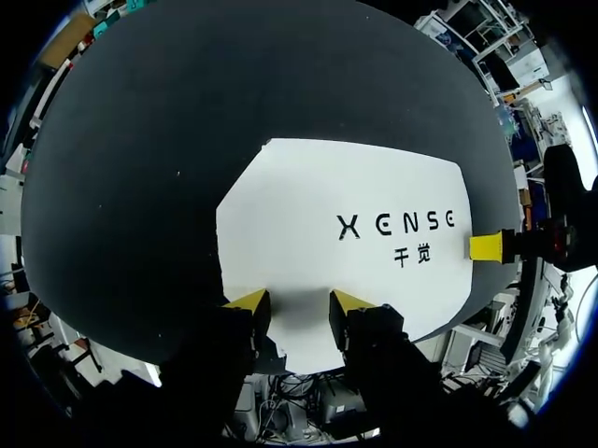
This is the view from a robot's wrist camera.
The white box at pixel (355,205) and the spot at (293,264) sit about 7 cm from each other.
A string stretched from the spot at (160,104) to the spot at (194,243) would measure 15 cm.
The 3D distance between the spot at (270,163) and the spot at (220,294) comes to 11 cm.
The white box at pixel (355,205) and the spot at (362,58) differ in depth, and the closer of them is the white box at pixel (355,205).
A straight line from the spot at (362,58) to the spot at (316,191) would be 21 cm long.
